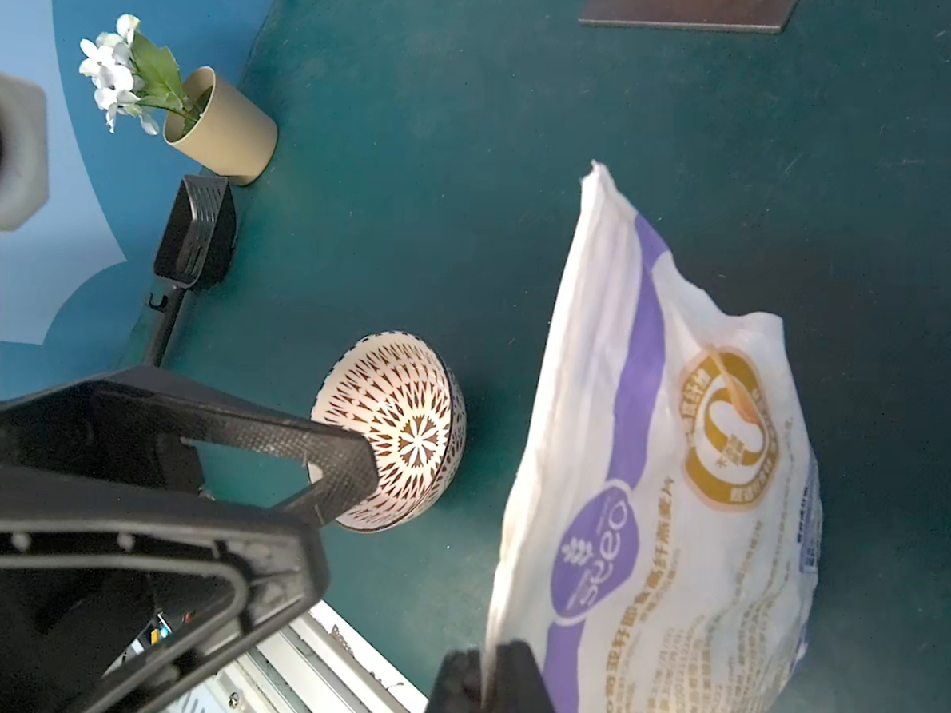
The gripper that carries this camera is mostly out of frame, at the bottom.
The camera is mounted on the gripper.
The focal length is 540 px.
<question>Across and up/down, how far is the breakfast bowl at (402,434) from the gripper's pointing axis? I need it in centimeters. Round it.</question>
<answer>left by 5, down by 10</answer>
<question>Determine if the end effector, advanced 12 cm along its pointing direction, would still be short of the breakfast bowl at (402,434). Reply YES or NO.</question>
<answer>YES</answer>
